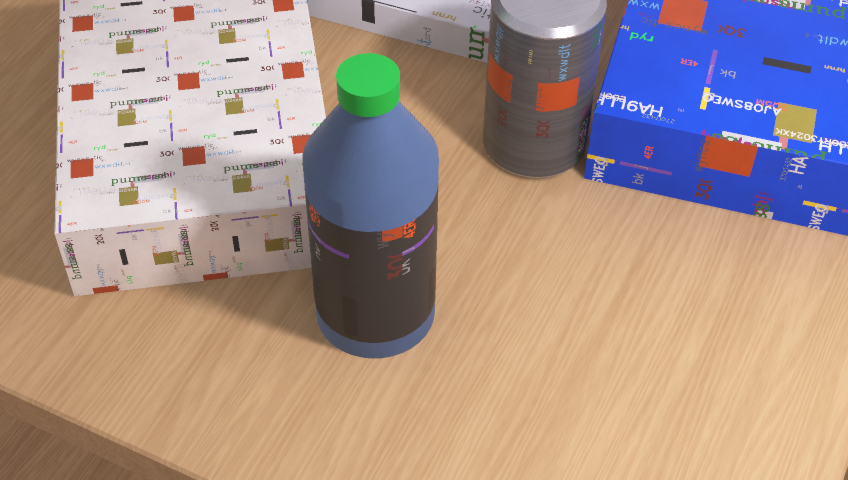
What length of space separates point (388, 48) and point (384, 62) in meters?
0.282

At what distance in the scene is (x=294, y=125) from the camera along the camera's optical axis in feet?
2.540

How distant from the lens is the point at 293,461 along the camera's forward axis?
0.695 metres

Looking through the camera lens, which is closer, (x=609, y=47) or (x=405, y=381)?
(x=405, y=381)

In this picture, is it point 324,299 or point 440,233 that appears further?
point 440,233

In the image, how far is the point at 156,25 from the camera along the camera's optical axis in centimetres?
83.0

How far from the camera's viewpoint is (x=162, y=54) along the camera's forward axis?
813 millimetres

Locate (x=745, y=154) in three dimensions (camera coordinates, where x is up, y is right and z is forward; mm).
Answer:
(50, 188, 773)

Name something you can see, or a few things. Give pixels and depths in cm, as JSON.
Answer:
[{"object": "box", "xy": [182, 140], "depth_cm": 76.6}]

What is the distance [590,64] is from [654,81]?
0.055 metres

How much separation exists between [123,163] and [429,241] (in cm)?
19.1

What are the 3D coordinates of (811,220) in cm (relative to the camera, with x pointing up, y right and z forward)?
(1.2, 23.3, 79.7)

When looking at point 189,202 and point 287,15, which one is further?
point 287,15

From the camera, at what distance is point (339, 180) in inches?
25.17

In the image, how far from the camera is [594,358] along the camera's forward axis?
73.9 cm

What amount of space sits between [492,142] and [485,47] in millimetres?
94

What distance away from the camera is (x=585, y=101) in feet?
2.585

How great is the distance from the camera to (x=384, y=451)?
699 millimetres
